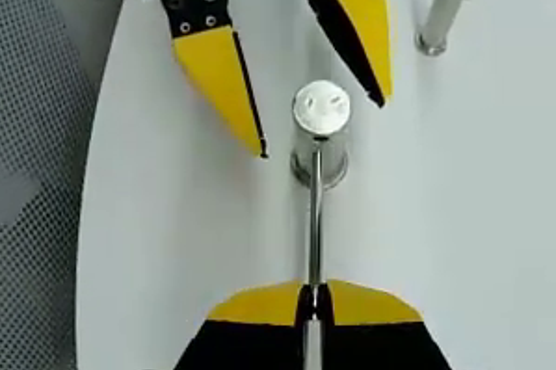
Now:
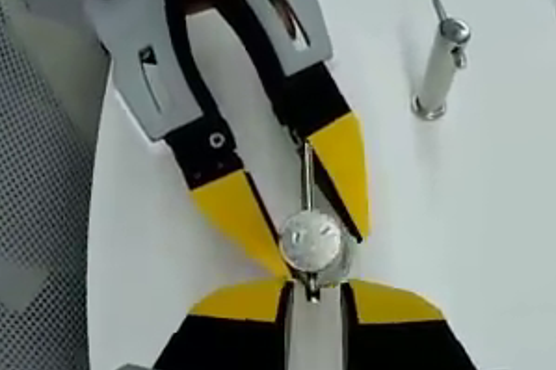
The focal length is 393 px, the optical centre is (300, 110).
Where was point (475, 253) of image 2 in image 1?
[466, 182]
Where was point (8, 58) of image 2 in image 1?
out of view
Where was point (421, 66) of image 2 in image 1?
[426, 5]
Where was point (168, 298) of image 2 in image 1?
[166, 205]
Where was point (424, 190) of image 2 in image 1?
[422, 118]
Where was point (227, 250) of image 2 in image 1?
[230, 159]
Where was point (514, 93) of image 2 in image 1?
[509, 45]
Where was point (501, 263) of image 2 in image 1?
[491, 195]
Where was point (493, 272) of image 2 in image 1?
[483, 203]
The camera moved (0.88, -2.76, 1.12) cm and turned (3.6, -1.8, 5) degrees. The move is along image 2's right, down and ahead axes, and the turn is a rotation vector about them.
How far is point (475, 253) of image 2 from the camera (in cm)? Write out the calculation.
Same point in image 1: (466, 182)
Lens distortion: too large to triangulate
Estimated depth ≈ 16.0 cm
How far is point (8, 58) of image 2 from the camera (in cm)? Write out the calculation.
Same point in image 1: out of view, so can't triangulate
Estimated depth ≈ 19.2 cm
